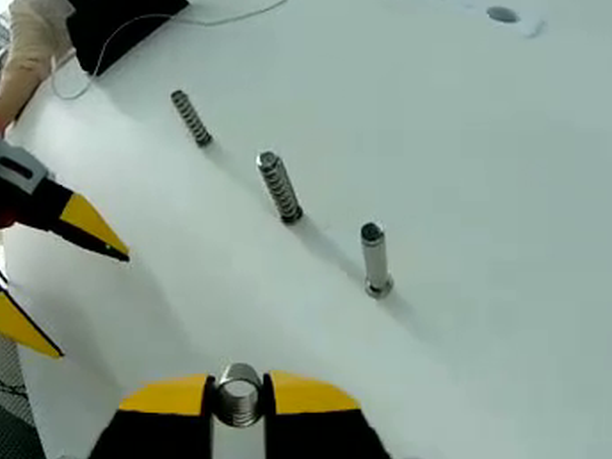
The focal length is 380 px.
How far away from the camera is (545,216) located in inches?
8.17

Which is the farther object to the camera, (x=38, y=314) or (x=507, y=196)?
(x=38, y=314)

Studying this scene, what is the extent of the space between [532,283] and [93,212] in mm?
256

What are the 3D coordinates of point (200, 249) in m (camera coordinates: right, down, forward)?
(-0.075, 0.015, 0.258)

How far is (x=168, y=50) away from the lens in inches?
18.70

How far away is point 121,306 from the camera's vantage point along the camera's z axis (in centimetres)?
24.5

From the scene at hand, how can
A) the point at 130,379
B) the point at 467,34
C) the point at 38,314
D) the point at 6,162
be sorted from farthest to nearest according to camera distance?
the point at 467,34 → the point at 38,314 → the point at 130,379 → the point at 6,162

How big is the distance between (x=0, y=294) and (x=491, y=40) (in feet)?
1.473

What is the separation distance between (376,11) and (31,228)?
1.550ft

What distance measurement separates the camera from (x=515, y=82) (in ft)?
0.901

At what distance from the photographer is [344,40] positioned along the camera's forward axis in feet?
1.206

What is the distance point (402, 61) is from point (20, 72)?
2.367 ft

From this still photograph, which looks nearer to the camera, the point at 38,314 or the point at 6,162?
the point at 6,162

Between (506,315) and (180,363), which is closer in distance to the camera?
(506,315)

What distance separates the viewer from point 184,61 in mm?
438

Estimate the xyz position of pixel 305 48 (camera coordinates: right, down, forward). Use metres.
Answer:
(0.004, -0.195, 0.375)

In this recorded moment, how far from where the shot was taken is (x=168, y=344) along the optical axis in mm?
221

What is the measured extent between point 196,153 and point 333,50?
0.594 feet

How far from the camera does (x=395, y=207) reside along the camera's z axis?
241 millimetres

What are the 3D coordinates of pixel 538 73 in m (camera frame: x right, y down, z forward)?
(0.220, -0.133, 0.274)

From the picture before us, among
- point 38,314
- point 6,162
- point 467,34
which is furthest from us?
point 467,34

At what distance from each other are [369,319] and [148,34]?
0.600 meters

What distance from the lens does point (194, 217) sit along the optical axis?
0.277m
